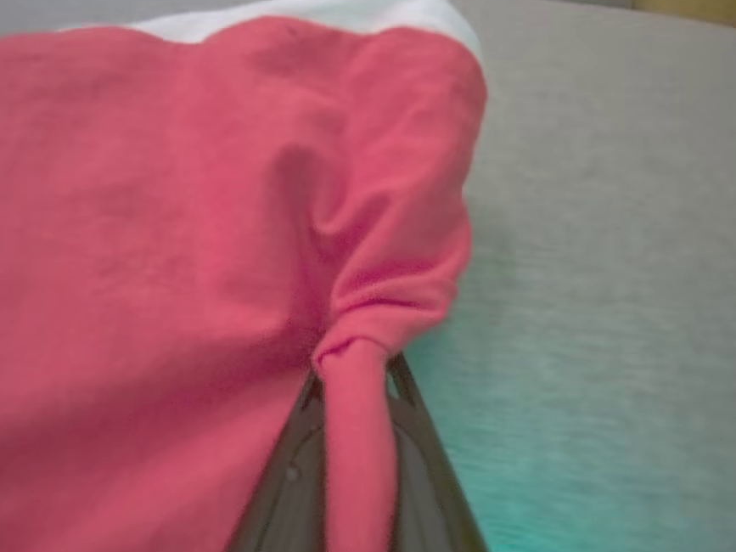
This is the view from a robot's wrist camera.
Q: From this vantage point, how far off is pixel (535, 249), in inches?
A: Approximately 5.3 in
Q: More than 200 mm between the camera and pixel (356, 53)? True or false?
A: False
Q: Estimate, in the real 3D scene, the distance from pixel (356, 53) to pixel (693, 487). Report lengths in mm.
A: Approximately 137 mm
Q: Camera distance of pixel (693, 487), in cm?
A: Approximately 10.0 cm
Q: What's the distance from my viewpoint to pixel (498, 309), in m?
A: Approximately 0.120 m
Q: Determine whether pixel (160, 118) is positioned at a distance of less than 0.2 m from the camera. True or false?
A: True
